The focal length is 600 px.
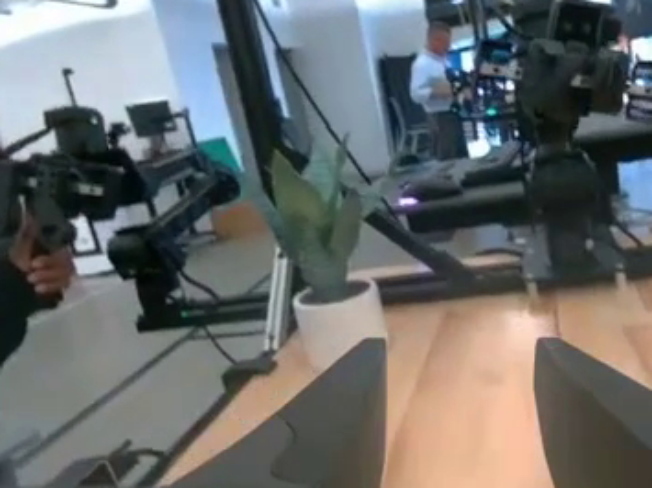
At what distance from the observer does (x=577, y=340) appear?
57.1 cm

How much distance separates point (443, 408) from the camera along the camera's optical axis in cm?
51.4

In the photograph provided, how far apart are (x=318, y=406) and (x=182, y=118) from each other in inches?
236.79

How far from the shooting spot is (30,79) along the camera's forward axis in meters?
5.729

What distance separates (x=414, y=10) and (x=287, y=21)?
118.2 centimetres

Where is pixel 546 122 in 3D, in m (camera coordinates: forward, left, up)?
(0.628, -0.243, 0.135)

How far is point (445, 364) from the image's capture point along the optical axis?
0.592 m

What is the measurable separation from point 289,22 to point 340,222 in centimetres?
543.3

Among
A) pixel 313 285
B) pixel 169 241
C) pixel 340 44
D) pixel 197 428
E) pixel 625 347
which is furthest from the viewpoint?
pixel 340 44

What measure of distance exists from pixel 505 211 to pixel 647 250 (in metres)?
0.365

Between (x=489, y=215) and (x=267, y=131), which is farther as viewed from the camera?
(x=489, y=215)

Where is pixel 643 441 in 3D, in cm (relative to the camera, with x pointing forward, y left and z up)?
(6.2, -3.6, -2.2)

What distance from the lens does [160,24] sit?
5705mm

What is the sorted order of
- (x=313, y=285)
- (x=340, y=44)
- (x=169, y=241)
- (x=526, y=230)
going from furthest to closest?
(x=340, y=44) → (x=526, y=230) → (x=169, y=241) → (x=313, y=285)

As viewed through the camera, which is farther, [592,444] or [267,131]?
[267,131]

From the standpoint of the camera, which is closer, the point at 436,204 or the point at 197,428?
the point at 197,428

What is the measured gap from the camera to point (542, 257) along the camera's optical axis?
2.491ft

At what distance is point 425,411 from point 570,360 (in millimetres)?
449

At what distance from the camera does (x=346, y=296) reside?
670 millimetres

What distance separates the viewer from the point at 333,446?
0.065 meters

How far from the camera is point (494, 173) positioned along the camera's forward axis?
3.738 feet

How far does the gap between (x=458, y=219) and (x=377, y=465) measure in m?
1.033

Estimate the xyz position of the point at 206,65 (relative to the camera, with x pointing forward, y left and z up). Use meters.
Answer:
(5.937, 1.111, 1.714)
